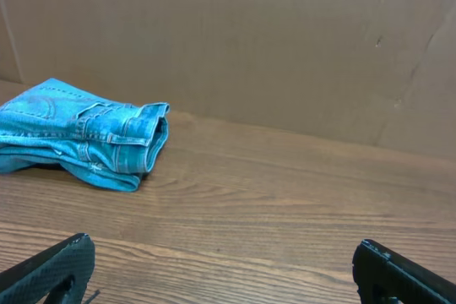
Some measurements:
> Find the depth of the trousers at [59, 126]. (Unit: centimetres) Round it.
35 cm
> Should the end effector go left or right so it's aligned with the trousers?
Left
